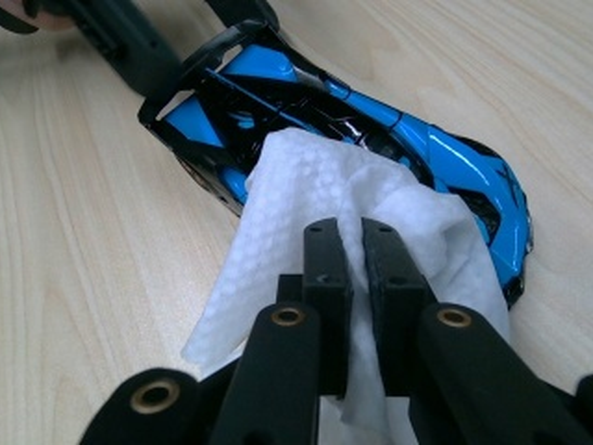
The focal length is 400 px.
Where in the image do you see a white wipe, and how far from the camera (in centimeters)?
(306, 184), 9.8 centimeters

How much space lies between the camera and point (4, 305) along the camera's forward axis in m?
0.168

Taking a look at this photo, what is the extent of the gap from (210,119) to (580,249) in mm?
136

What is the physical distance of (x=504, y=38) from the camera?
0.180m

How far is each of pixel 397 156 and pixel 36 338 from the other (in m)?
0.152

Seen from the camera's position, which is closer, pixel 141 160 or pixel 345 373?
pixel 345 373

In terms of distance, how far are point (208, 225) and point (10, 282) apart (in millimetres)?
90

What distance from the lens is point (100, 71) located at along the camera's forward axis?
23.8 centimetres

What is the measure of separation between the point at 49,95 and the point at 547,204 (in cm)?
26.2

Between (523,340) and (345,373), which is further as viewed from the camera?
(523,340)

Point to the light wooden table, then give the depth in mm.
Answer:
(28, 230), 186 mm

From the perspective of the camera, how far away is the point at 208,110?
0.155 m

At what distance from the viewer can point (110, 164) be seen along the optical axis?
0.646ft

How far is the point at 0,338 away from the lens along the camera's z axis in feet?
0.525

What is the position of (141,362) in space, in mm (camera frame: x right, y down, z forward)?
(-54, 49, 142)

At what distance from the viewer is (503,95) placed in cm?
16.5

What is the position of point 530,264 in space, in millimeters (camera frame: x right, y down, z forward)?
(76, 14, 129)

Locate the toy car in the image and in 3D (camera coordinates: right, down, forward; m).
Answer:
(360, 130), at (0.023, -0.033, 0.144)

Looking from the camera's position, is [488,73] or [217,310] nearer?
[217,310]

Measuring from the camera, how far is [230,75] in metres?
0.161
